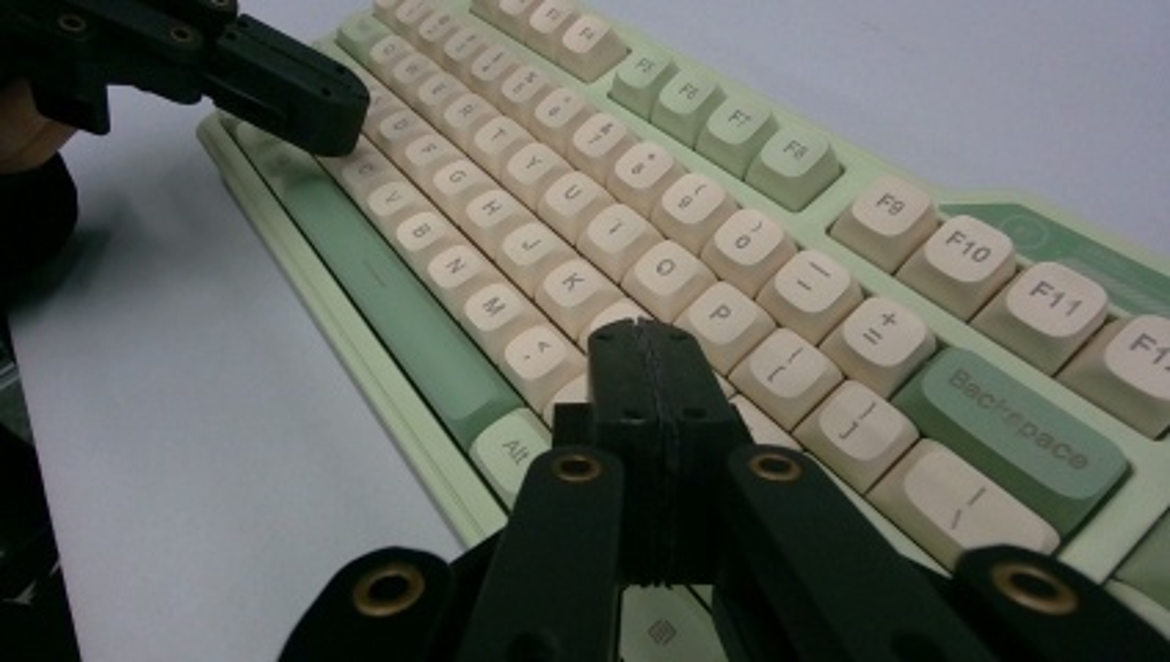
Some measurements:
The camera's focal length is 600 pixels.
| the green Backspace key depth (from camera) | 11 cm |
